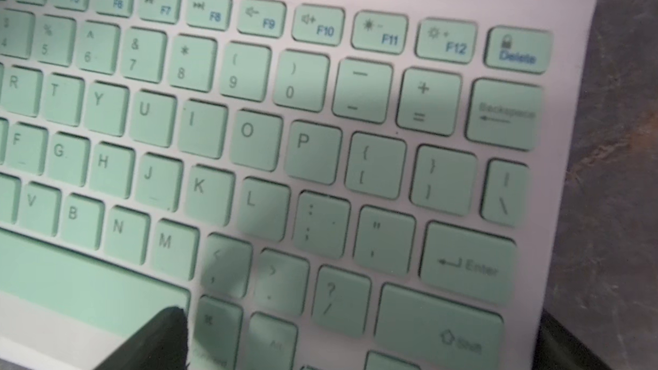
Given the gripper's current pointing direction, how far ahead of the fingertips is the mint green keypad at [302, 70]? [m] Answer in JSON.
Answer:
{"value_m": 0.035}
lateral/vertical alignment correction for the mint green keypad at [302, 70]
[m] Answer in JSON. Count right and down as positive.
Answer:
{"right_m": -0.015, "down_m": -0.057}
